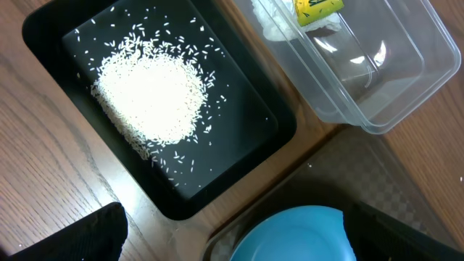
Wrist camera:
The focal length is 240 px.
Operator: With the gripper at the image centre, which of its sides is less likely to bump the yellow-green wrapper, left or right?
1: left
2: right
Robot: 1
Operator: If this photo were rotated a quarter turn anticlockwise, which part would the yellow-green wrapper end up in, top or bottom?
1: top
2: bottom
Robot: 1
